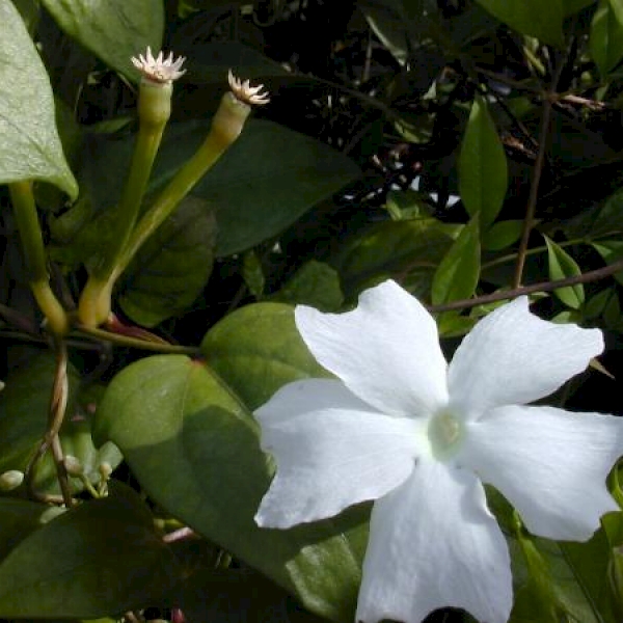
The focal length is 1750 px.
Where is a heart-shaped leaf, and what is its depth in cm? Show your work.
Location: (223, 478)
Opposite edges: (119, 374), (354, 606)
Span in pixels = √((354 - 119)² + (606 - 374)²) = 330 px
Real span ≈ 5.2 cm
Distance = focal length × real span / span in pixels = 1750 × 5.2 / 330 = 27.6 cm
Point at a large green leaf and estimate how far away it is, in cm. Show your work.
Location: (227, 188)
Opposite edges: (59, 219), (358, 169)
Span in pixels = √((358 - 59)² + (219 - 169)²) = 303 px
Real span ≈ 5.9 cm
Distance = focal length × real span / span in pixels = 1750 × 5.9 / 303 = 34.1 cm
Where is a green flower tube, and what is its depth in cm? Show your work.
Location: (136, 179)
Opposite edges: (90, 326), (169, 54)
Span in pixels = √((169 - 90)² + (326 - 54)²) = 283 px
Real span ≈ 4.6 cm
Distance = focal length × real span / span in pixels = 1750 × 4.6 / 283 = 28.4 cm
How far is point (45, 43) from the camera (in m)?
0.368
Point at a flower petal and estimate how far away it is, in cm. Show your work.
Location: (330, 452)
Opposite edges: (278, 466), (422, 427)
Span in pixels = √((422 - 278)² + (466 - 427)²) = 149 px
Real span ≈ 2.2 cm
Distance = focal length × real span / span in pixels = 1750 × 2.2 / 149 = 25.8 cm
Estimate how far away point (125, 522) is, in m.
0.301
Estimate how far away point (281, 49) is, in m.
0.431
